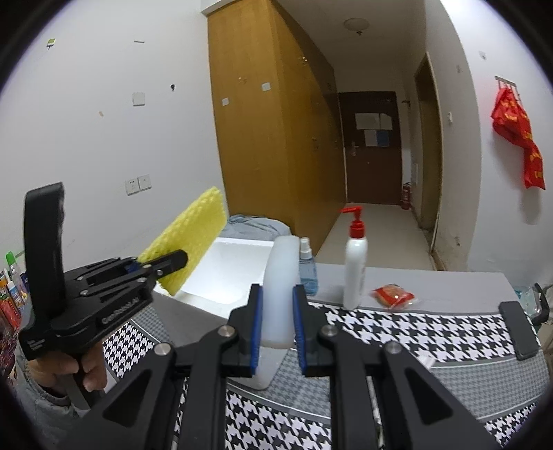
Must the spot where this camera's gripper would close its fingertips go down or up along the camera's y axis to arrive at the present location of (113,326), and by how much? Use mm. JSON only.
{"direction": "down", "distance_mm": 20}

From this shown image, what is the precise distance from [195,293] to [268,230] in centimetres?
111.6

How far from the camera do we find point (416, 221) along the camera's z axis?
257.6cm

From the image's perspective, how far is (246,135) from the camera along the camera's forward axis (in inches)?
55.92

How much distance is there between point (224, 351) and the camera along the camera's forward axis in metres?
0.07

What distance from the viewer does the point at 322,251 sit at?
2.19 metres

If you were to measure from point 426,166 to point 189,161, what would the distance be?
2.57 m

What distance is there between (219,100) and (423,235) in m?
2.62

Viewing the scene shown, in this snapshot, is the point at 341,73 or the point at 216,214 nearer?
the point at 216,214

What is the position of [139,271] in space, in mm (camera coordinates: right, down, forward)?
(-112, 29, 145)

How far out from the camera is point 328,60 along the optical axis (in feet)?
8.14

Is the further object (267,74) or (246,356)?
(267,74)

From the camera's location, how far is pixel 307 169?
1752 mm

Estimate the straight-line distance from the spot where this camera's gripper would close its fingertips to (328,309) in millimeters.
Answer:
309

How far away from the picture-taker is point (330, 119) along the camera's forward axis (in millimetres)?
2476

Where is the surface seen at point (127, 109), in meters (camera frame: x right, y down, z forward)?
(-0.847, -0.715, 0.817)

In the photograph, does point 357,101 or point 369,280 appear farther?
point 357,101

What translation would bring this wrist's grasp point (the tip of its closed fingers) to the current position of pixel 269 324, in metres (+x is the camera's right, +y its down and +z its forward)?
(-0.005, 0.013, -0.019)

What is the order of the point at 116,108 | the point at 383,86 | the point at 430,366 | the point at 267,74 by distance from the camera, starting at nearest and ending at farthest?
1. the point at 430,366
2. the point at 116,108
3. the point at 267,74
4. the point at 383,86

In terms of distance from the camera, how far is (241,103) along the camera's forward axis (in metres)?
1.32

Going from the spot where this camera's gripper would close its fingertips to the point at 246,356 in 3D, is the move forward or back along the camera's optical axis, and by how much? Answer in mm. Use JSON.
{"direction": "back", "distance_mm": 58}

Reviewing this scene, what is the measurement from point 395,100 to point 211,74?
9.885 ft

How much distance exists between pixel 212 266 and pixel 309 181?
1592 millimetres

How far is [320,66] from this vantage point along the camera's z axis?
2.08 meters

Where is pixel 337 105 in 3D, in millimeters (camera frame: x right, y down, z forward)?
(1021, -2186, 2985)

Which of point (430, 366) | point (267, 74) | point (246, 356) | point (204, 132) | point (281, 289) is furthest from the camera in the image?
point (204, 132)

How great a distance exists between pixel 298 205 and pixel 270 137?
55.1cm
